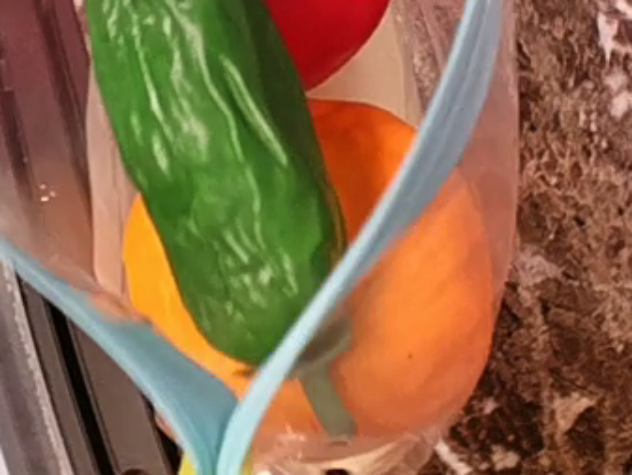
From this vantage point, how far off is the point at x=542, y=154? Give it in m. 0.229 m
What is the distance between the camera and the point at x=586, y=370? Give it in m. 0.216 m
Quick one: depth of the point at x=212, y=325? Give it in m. 0.096 m
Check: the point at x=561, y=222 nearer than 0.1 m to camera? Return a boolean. false
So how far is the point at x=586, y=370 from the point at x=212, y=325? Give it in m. 0.169 m
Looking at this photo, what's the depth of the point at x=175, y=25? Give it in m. 0.085 m
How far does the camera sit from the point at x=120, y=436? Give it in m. 0.230 m
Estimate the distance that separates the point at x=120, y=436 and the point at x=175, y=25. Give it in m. 0.188 m
